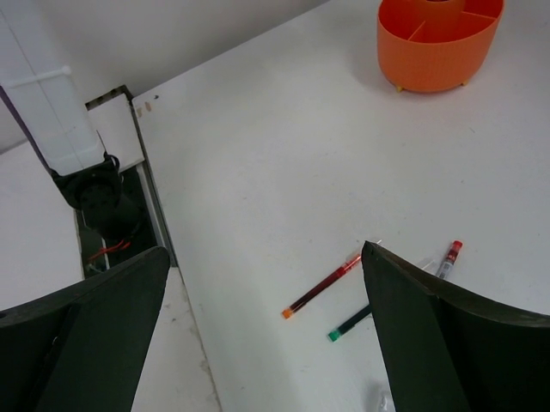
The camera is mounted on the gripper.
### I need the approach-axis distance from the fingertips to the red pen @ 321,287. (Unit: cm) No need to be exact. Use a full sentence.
The fingertips would draw even with the red pen @ 321,287 after a forward move of 10cm.

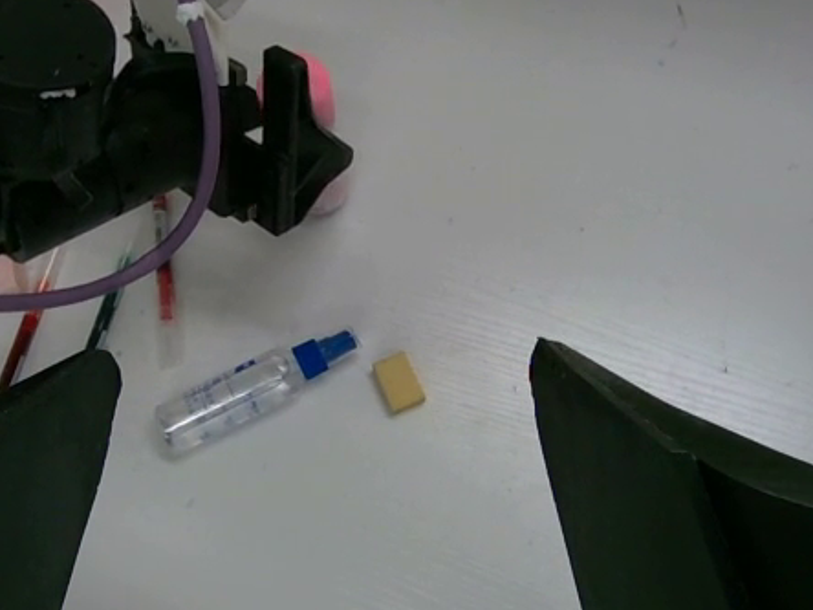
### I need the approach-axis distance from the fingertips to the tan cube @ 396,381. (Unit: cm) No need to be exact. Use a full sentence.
The fingertips would draw even with the tan cube @ 396,381 after a forward move of 15cm.

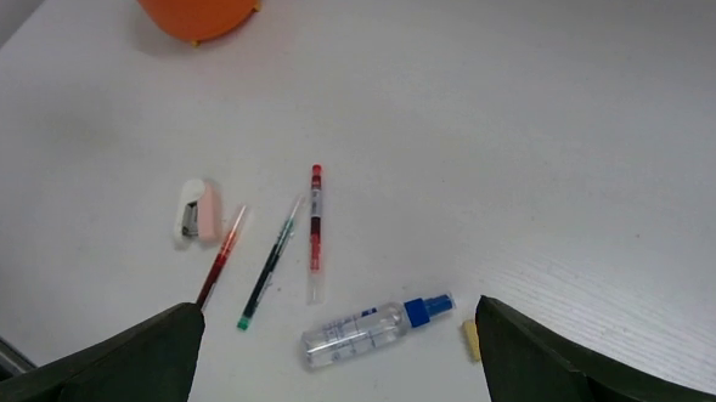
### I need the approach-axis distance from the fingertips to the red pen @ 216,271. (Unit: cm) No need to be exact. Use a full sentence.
The fingertips would draw even with the red pen @ 216,271 after a forward move of 20cm.

